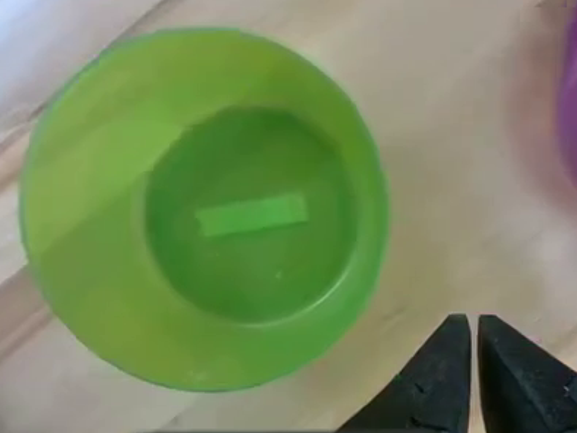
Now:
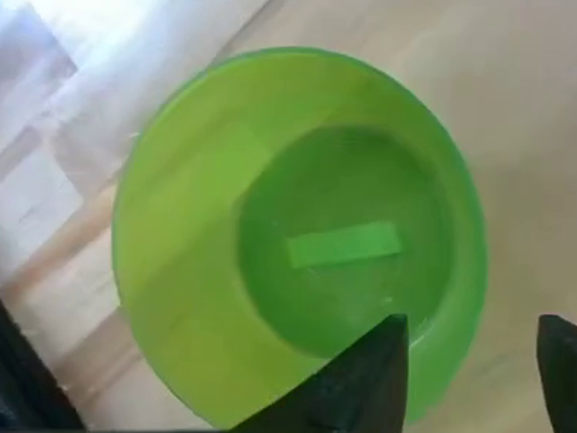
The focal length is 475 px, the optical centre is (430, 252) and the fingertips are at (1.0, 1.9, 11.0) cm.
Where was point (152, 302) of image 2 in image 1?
[65, 261]
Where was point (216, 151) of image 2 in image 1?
[128, 124]
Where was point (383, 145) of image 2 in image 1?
[291, 125]
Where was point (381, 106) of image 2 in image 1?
[295, 87]
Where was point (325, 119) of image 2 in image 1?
[238, 98]
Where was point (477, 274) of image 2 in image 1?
[376, 235]
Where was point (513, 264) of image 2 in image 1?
[406, 226]
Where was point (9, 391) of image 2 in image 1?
out of view
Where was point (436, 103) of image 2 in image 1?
[345, 86]
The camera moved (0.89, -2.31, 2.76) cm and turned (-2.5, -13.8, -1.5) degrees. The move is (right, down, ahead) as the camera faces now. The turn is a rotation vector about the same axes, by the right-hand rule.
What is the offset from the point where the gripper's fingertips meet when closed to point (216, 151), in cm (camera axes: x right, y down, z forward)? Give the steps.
Match in image 1: (128, 124)
Lens distortion: small
With the camera's turn undone = (128, 124) rotated by (2.5, 13.8, 1.5) degrees = (270, 111)
Disparity in x = 270 - 216 = 54 px
Pixels from centre = 270 - 430 = -160 px
Depth = (focal length * move right - pixels from centre * move ahead) / disparity = (475 * 0.89 - (-160) * 2.76) / 54 = (422.75 - (-441.6)) / 54 = 864.35 / 54 = 16.0 cm
Right of the camera = (x - centre x) * depth / focal length = (216 - 430) * 16.0 / 475 = -7.2 cm
Down from the camera = (y - centre y) * depth / focal length = (151 - 252) * 16.0 / 475 = -3.4 cm
From the fingertips = (right, down, depth) - fingertips = (-7.2, -3.4, 16.0) - (1.0, 1.9, 11.0) = (-8.2, -5.3, 5.0) cm
Between the fingers? no
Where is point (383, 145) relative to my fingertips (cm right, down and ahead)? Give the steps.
Match in image 1: (291, 125)
Lens distortion: small
With the camera's turn undone = (291, 125) rotated by (2.5, 13.8, 1.5) degrees = (412, 106)
Disparity in y = 106 - 145 = -39 px
Pixels from centre = 106 - 252 = -146 px
Depth = (focal length * move down - pixels from centre * move ahead) / disparity = (475 * (-2.31) - (-146) * 2.76) / (-39) = (-1097.25 - (-402.96)) / (-39) = -694.29 / (-39) = 17.8 cm
Right of the camera = (x - centre x) * depth / focal length = (383 - 430) * 17.8 / 475 = -1.8 cm
Down from the camera = (y - centre y) * depth / focal length = (145 - 252) * 17.8 / 475 = -4.0 cm
From the fingertips = (right, down, depth) - fingertips = (-1.8, -4.0, 17.8) - (1.0, 1.9, 11.0) = (-2.8, -5.9, 6.8) cm
Between the fingers? no
